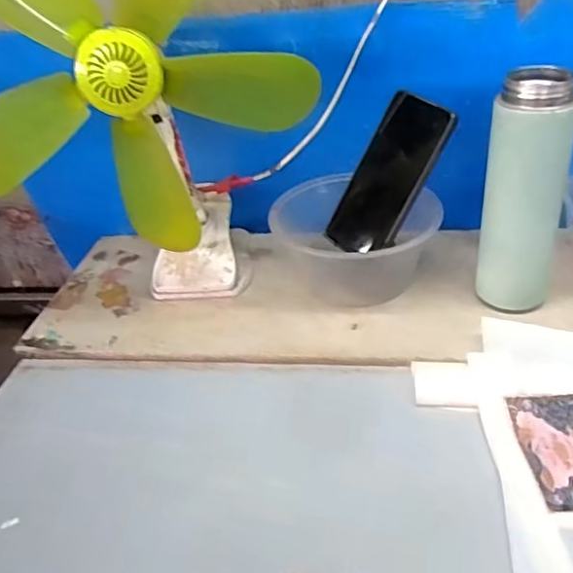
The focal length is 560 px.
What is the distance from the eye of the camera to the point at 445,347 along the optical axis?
1.649ft

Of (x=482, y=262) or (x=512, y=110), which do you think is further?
(x=482, y=262)

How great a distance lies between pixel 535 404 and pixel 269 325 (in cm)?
23.9

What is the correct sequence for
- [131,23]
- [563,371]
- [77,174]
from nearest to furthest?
[131,23] → [563,371] → [77,174]

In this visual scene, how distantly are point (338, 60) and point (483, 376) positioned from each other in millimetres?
322

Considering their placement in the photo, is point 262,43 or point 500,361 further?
point 262,43

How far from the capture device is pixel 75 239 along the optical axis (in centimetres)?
72.9

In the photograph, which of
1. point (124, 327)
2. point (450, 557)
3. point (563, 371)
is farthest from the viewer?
point (124, 327)

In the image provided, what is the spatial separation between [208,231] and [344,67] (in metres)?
0.22

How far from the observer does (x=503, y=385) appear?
452mm

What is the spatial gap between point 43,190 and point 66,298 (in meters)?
0.16

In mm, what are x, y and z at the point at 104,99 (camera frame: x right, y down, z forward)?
(-146, -150, 438)

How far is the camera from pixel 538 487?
0.39 meters

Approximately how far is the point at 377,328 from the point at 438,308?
63 mm

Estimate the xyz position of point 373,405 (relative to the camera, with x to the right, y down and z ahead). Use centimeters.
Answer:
(7.0, 9.6, 46.1)

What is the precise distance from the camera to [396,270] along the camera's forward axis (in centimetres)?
56.9

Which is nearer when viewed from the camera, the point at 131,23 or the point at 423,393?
the point at 131,23

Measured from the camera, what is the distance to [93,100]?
1.444ft

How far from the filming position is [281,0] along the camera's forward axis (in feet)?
1.70

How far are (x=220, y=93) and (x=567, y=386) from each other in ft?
1.21

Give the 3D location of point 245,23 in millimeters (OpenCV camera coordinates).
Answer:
(-40, -258, 531)

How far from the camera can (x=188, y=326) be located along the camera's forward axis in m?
0.55

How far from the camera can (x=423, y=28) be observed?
517mm
